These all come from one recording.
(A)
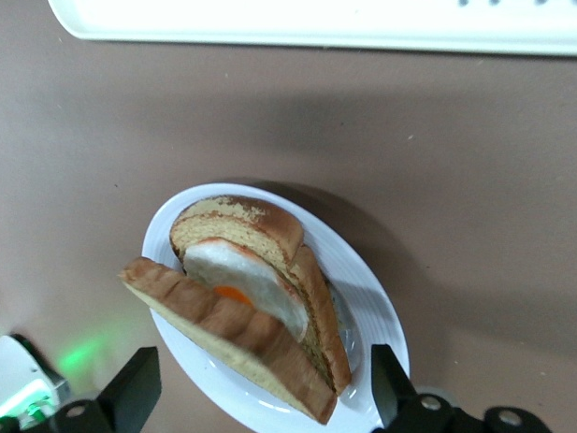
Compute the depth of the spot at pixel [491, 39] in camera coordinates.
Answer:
15.5 centimetres.
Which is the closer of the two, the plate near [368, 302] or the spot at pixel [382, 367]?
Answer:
The spot at pixel [382, 367].
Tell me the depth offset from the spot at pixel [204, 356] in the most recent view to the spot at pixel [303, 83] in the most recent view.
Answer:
-9.1 centimetres.
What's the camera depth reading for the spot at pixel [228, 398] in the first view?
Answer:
30.6 centimetres.
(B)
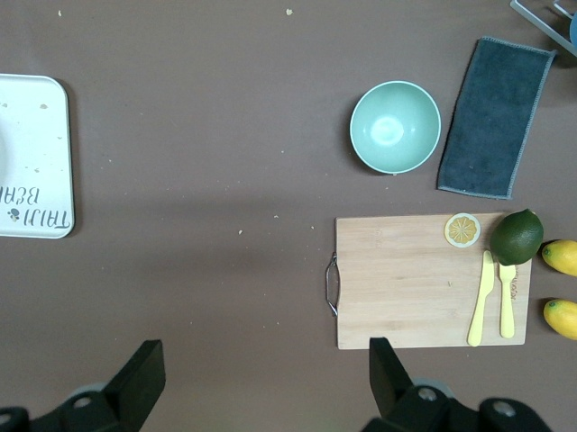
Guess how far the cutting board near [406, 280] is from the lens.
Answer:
58.7 centimetres.
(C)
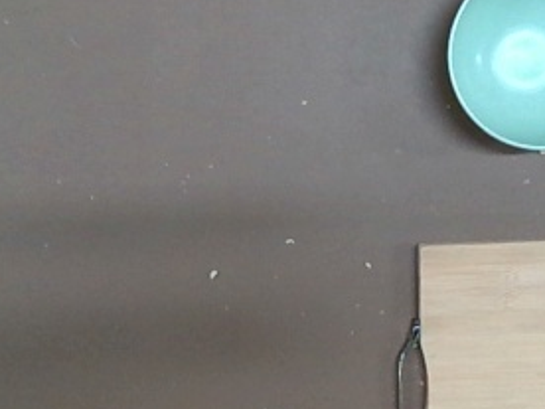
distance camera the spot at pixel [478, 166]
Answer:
57.9 centimetres.
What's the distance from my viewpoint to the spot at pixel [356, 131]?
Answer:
58.4 centimetres.
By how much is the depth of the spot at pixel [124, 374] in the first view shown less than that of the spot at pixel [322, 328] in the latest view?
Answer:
48.0 centimetres.
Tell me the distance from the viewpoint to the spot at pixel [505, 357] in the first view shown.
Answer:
20.5 centimetres.
